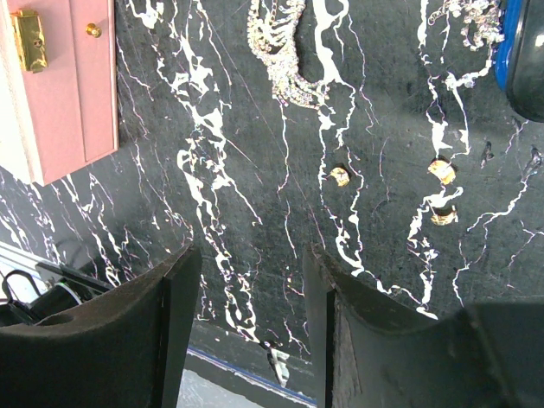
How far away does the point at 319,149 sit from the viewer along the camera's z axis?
0.24 m

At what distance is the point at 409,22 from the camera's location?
0.601 ft

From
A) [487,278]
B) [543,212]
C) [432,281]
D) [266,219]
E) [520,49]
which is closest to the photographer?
[520,49]

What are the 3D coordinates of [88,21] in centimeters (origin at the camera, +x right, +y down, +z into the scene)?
(-12.7, -12.7, 25.7)

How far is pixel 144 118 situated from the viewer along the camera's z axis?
31.3 cm

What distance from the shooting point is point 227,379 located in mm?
474

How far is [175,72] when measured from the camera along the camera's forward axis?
27.2 cm

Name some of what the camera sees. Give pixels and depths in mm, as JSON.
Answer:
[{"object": "black marbled worktop", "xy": [247, 126], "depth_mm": 263}]

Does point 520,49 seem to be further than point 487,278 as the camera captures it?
No

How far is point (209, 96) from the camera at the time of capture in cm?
26.7

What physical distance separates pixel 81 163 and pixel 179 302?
25.4 cm

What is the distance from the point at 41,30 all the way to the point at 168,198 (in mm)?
165

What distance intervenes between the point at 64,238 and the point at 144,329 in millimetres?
514

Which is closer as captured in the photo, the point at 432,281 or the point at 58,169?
the point at 432,281

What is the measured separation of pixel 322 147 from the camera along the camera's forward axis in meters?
0.24

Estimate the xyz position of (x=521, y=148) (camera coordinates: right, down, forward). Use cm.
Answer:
(12.3, -2.8, 18.5)

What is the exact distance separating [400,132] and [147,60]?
191 mm

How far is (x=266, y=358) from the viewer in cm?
40.2
